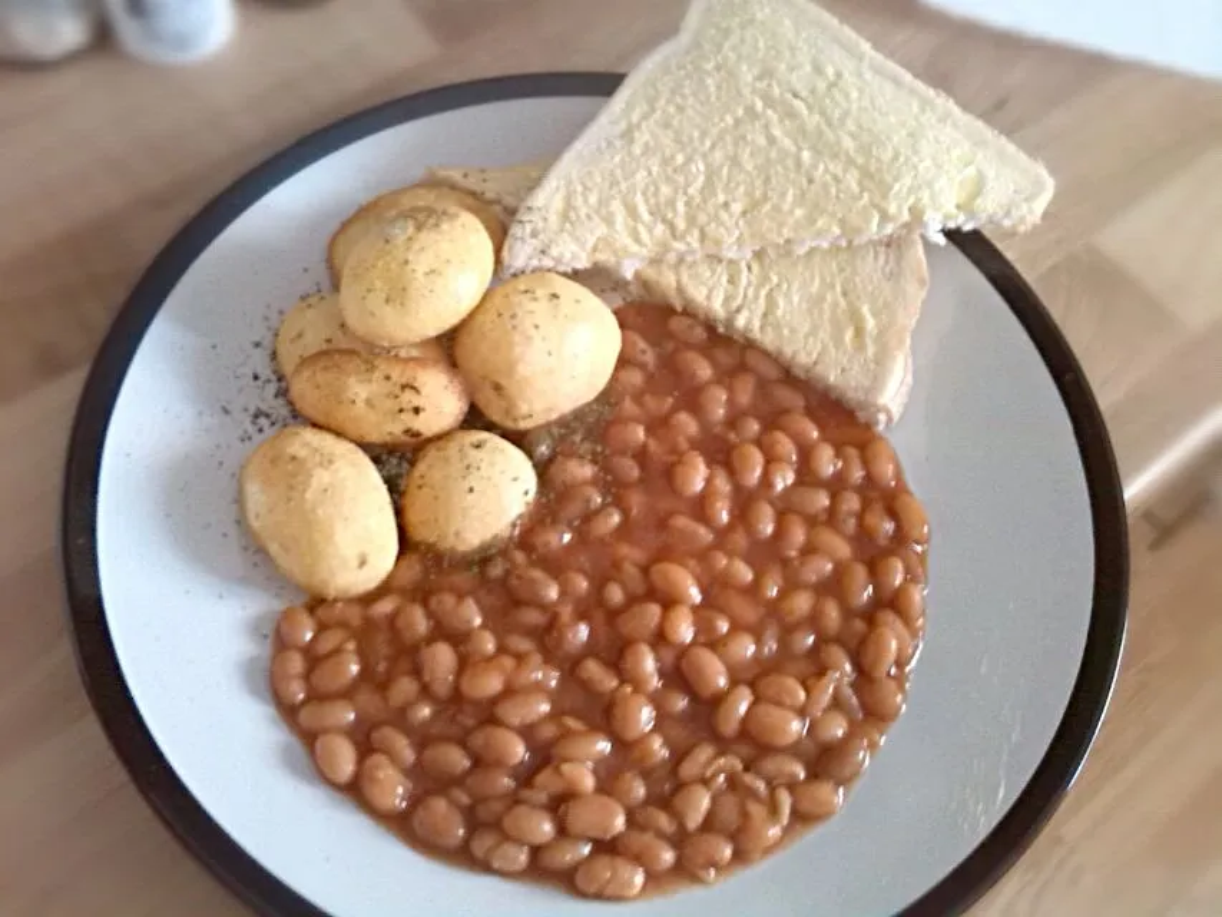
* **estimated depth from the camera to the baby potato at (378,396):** 47.3 cm.
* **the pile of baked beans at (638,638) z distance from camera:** 46.9 cm.
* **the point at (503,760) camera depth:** 45.1 cm.
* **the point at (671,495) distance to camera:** 49.4 cm.
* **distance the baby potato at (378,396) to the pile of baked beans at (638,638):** 8.9 cm.
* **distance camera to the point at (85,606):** 45.6 cm.
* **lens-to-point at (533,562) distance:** 47.9 cm.
